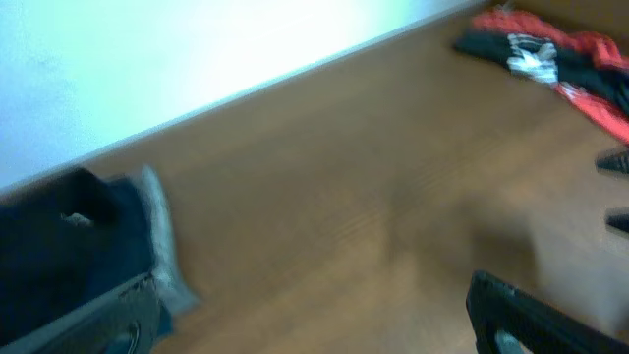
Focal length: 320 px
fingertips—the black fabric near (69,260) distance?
~0.379 m.
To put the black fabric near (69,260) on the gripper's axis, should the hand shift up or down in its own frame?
Down.
